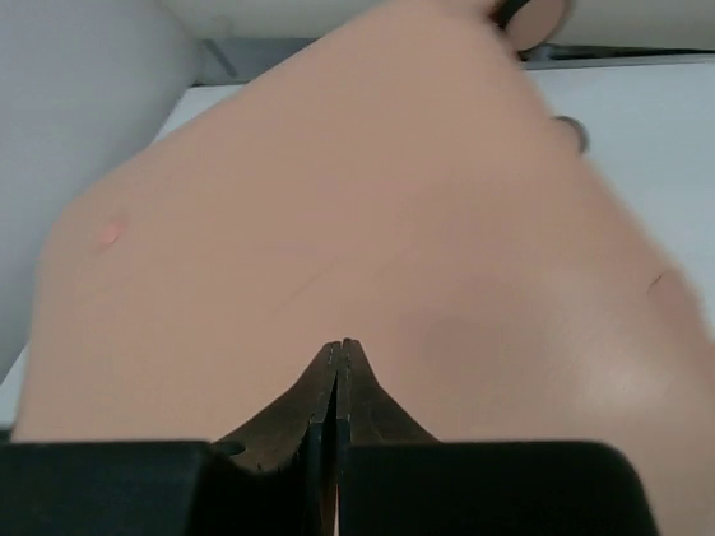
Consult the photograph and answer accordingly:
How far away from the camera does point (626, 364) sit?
175 mm

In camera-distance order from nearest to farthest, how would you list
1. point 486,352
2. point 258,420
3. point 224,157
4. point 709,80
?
point 258,420, point 486,352, point 224,157, point 709,80

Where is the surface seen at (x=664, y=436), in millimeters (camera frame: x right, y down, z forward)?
(101, 56, 162)

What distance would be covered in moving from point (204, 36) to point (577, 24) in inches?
24.22

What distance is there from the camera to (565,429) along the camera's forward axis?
0.174m

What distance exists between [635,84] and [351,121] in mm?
351

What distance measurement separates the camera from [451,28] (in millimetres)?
301

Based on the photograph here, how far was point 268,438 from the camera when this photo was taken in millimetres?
77

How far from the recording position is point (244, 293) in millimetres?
266

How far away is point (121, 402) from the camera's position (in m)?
0.267

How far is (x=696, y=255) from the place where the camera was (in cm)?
39.1

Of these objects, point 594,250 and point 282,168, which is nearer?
point 594,250

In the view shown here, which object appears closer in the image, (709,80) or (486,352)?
(486,352)

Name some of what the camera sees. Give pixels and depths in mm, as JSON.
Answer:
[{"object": "luggage", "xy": [334, 208], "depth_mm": 268}]

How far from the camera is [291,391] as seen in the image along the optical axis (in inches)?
4.00

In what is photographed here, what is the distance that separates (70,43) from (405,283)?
0.769 metres

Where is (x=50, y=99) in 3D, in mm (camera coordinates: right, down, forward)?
(-454, -249, 749)

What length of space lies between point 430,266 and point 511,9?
0.204m
